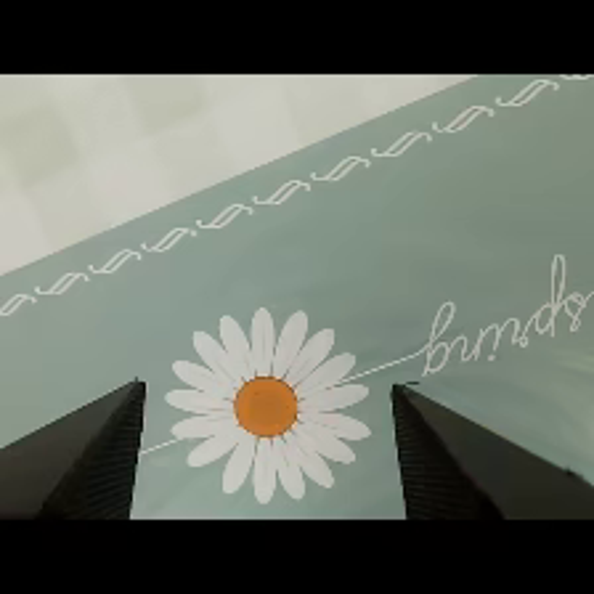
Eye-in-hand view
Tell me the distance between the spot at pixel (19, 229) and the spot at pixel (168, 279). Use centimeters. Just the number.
9.1

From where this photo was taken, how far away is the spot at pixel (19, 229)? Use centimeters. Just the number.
36.9

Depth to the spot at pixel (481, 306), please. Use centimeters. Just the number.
36.1

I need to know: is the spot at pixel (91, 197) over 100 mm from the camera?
yes

